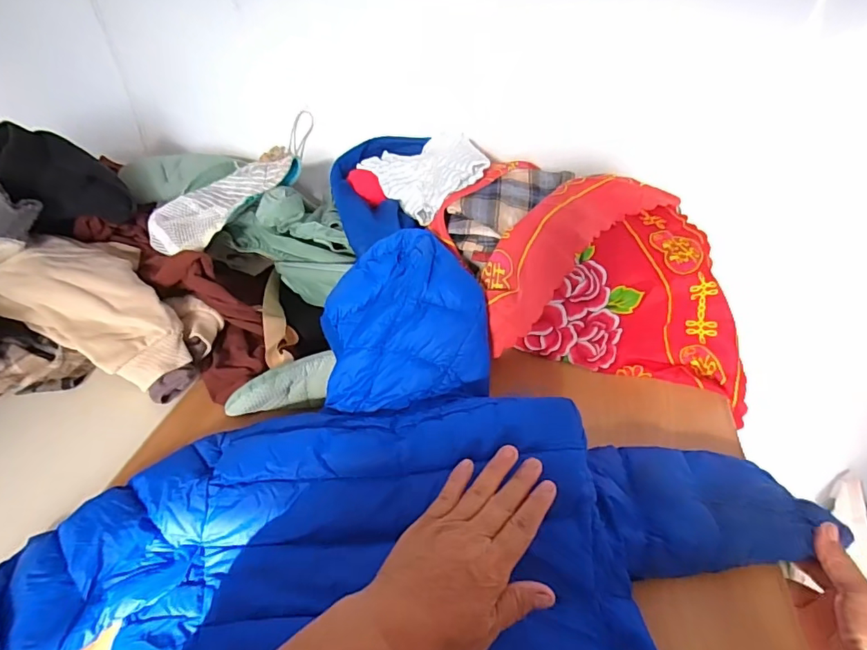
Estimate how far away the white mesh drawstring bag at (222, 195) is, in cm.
63.7
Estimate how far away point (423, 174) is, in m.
0.64
